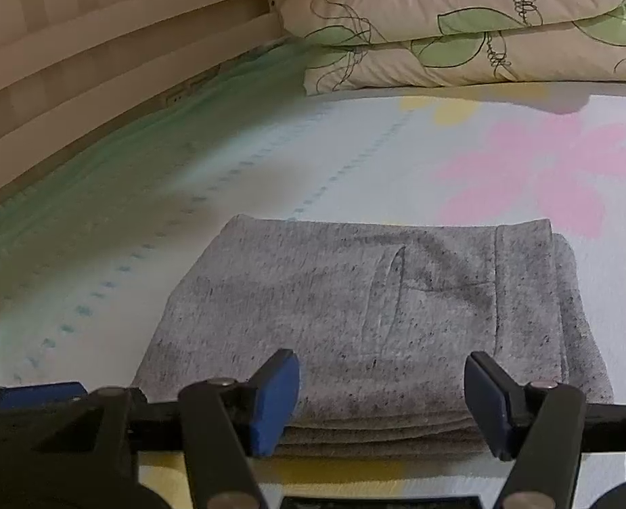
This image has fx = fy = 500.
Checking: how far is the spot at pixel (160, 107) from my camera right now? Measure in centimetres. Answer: 98.9 centimetres
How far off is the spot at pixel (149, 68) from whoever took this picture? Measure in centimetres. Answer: 94.0 centimetres
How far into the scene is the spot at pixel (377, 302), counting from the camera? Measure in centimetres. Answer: 35.4 centimetres
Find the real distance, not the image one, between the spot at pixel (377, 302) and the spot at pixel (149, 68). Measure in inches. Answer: 31.8 inches
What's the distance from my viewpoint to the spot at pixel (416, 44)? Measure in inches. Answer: 31.2 inches
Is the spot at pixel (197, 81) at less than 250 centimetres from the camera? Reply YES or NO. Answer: YES
